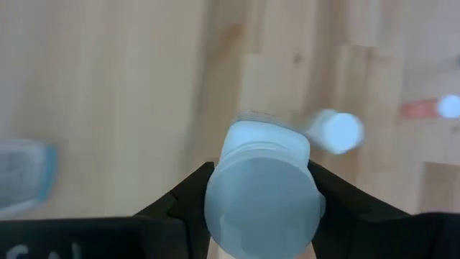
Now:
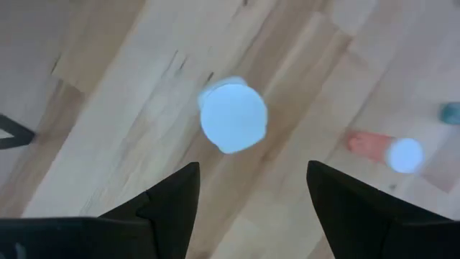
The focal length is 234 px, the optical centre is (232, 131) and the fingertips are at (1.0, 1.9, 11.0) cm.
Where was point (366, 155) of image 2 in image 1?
[423, 115]
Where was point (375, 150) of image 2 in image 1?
[429, 110]
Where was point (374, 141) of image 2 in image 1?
[423, 104]
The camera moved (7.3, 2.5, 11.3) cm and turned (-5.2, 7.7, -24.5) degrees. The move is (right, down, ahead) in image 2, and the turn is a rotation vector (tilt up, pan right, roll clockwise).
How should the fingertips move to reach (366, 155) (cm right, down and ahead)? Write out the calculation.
Same point in image 1: (423, 115)
Lens distortion: small
Corrected for the turn = (423, 115) rotated by (5.2, -7.7, 24.5) degrees = (370, 164)
Disparity in y = 164 - 155 = 9 px, too small to triangulate
Depth by eye ≈ 20.7 cm
Right of the camera = (x - centre x) · depth / focal length = (366 - 232) · 20.7 / 234 = 11.9 cm
Down from the camera = (y - centre y) · depth / focal length = (155 - 131) · 20.7 / 234 = 2.1 cm
From the fingertips = (right, down, depth) - fingertips = (11.9, 2.1, 20.7) - (1.0, 1.9, 11.0) = (10.9, 0.2, 9.7) cm
Would the fingertips close on that exact spot? no
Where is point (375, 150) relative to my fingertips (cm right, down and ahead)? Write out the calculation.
Same point in image 1: (429, 110)
Lens distortion: small, but there's too little parallax to triangulate reliably
Depth by eye ≈ 18.8 cm
Right of the camera ≈ 11.7 cm
Down from the camera ≈ 1.5 cm
From the fingertips = (right, down, depth) - fingertips = (11.7, 1.5, 18.8) - (1.0, 1.9, 11.0) = (10.7, -0.4, 7.8) cm
Would the fingertips close on that exact spot? no
